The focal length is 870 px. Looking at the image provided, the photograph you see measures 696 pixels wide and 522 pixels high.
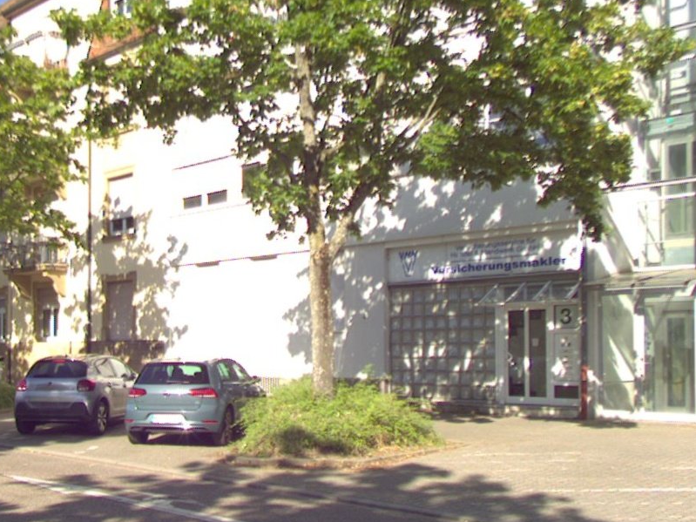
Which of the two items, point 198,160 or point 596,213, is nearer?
point 596,213

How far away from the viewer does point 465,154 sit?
13.9 m

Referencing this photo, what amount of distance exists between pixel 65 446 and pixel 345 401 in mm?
4953

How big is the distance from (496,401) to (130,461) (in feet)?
31.4

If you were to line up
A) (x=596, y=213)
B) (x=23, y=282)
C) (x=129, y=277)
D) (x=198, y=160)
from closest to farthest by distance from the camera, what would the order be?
(x=596, y=213)
(x=198, y=160)
(x=129, y=277)
(x=23, y=282)

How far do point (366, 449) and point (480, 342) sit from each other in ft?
26.2

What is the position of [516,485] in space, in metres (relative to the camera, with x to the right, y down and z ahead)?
(1.97, 2.61, 10.70)

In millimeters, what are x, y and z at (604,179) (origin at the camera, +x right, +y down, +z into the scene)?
(4152, -1263, 15672)

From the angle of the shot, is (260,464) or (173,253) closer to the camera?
(260,464)

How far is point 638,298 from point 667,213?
9.76 feet

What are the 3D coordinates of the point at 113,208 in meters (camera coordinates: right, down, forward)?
(-7.74, -1.74, 28.24)

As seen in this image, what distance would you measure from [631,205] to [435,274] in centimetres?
424

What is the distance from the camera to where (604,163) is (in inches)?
545

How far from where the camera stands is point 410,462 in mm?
12492

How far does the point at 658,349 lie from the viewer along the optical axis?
63.8ft

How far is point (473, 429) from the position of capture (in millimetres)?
16700

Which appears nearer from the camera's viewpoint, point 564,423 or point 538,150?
point 538,150

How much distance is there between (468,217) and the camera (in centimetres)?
2006

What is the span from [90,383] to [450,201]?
922 centimetres

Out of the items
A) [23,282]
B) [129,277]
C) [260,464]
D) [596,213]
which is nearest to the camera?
[260,464]

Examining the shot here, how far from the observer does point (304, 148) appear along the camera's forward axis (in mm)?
14026

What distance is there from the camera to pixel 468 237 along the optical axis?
66.1 ft

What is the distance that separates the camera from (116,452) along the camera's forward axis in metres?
13.5
